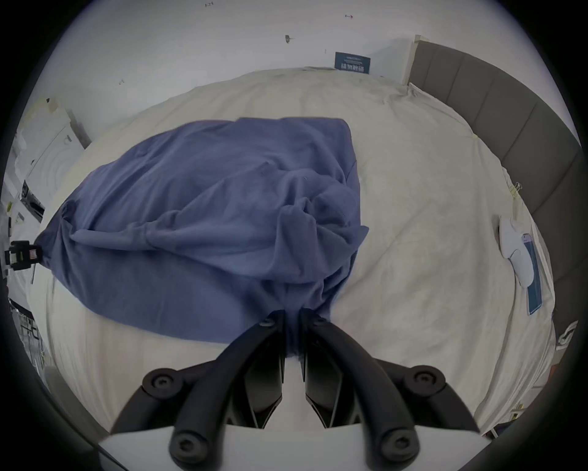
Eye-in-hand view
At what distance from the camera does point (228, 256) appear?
That's 132 millimetres.
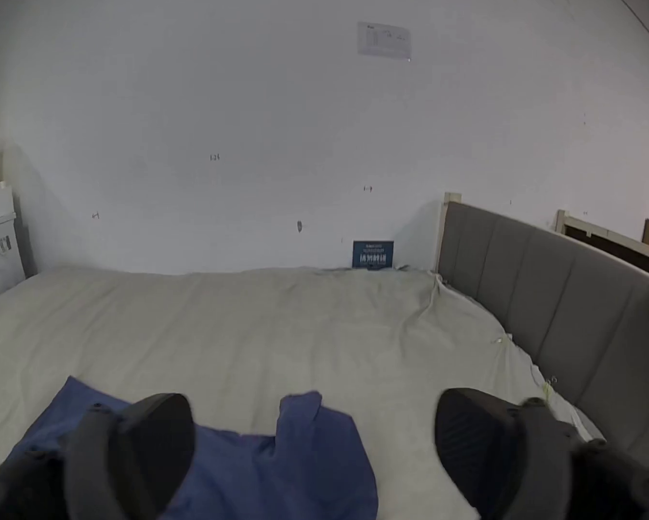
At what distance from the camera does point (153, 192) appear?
That's 994 millimetres.
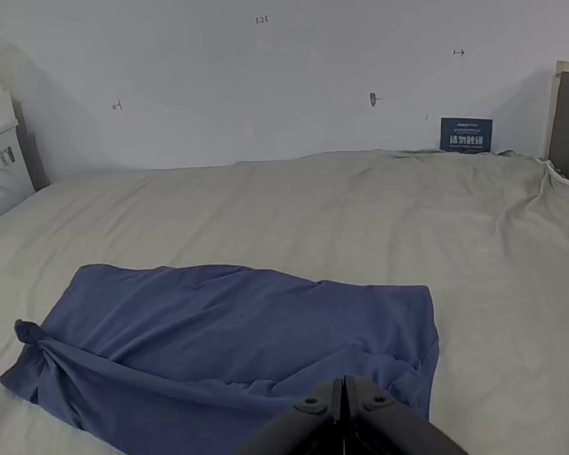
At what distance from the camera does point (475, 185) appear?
That's 705 millimetres.
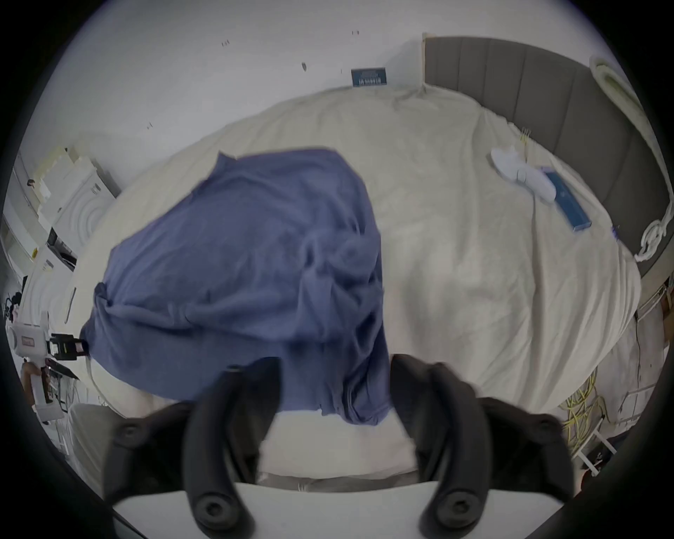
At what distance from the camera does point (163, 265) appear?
That's 268 millimetres.
